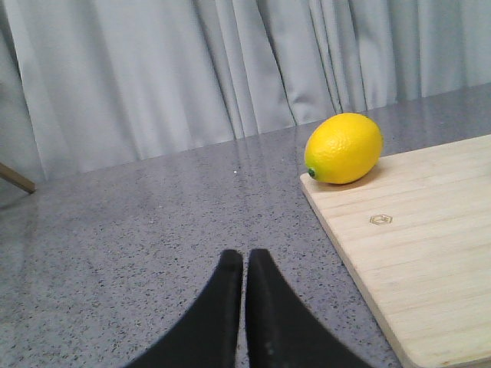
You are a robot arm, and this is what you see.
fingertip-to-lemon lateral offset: 9 cm to the right.
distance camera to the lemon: 35 cm.
